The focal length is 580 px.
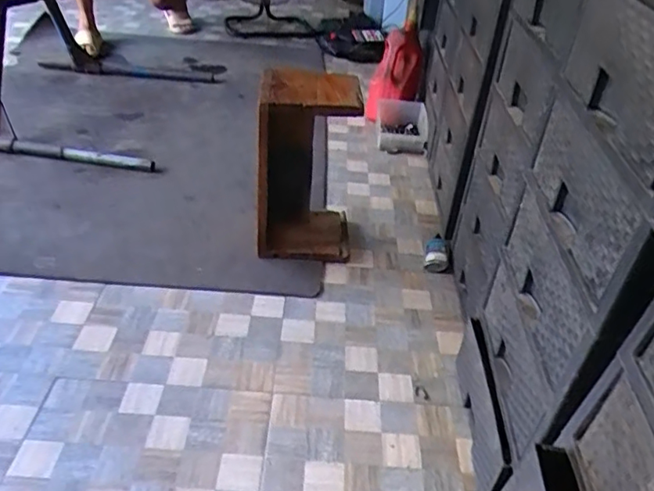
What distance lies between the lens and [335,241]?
1.367 metres

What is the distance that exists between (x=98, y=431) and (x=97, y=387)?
0.101 metres

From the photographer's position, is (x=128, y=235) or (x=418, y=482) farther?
(x=128, y=235)

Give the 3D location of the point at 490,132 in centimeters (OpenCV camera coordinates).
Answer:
(33.3, -23.0, 117.5)

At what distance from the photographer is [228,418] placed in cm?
101.2

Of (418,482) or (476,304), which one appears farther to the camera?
(476,304)

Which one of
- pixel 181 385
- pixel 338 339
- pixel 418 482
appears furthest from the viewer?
pixel 338 339

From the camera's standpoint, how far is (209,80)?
207.4 cm

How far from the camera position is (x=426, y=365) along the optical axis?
1141 millimetres

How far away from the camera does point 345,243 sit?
53.92 inches

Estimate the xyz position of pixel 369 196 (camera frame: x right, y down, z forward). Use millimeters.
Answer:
(119, -136, 1605)

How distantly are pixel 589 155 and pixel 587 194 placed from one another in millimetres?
45

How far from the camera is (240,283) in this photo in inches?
50.75

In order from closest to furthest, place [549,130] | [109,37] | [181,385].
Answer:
1. [549,130]
2. [181,385]
3. [109,37]

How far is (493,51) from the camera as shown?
1168mm

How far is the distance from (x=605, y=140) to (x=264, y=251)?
86.1 cm

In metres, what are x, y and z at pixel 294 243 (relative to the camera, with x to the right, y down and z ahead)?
(-0.077, -0.005, 1.361)

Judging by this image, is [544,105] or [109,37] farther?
[109,37]

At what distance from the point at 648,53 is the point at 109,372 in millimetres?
984

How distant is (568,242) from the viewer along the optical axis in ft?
2.331

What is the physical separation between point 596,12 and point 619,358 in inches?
15.84

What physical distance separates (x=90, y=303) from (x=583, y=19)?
3.404 feet

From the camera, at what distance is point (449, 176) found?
1.512 meters
